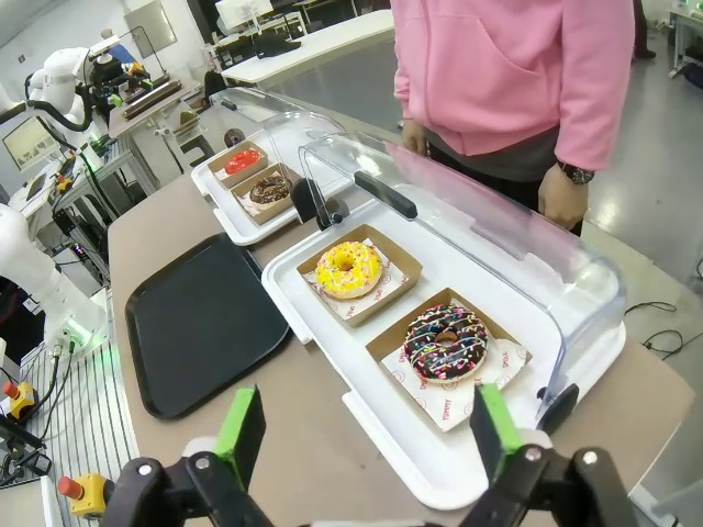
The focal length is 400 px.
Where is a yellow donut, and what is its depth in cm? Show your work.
Position in the image: (349, 268)
Opposite edges: (321, 287), (377, 254)
Span in the image = sqrt((377 - 321)**2 + (287 - 254)**2) = 65 px
Physical span ~ 9.0 cm
Depth = focal length * physical span / span in the image = 400 * 9.0 / 65 = 55.4 cm
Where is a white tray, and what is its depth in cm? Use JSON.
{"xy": [437, 463], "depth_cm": 36.1}
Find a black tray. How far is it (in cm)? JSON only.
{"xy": [203, 321], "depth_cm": 60.9}
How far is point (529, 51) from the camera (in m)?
0.454
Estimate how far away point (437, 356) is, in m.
0.408
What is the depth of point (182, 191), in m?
0.963
